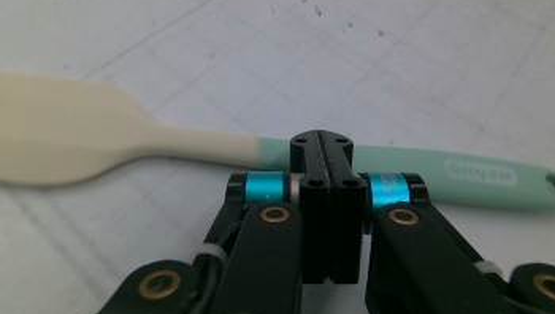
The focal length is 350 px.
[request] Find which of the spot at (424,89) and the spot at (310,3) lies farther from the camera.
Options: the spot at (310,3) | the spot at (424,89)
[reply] the spot at (310,3)
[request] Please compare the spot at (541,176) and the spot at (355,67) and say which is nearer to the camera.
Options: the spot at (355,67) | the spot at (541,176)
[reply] the spot at (541,176)
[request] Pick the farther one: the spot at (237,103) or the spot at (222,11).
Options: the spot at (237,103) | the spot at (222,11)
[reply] the spot at (222,11)
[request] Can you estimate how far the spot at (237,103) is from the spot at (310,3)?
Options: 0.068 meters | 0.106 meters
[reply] 0.068 meters
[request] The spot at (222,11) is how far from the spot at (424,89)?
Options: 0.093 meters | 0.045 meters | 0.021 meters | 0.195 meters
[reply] 0.093 meters
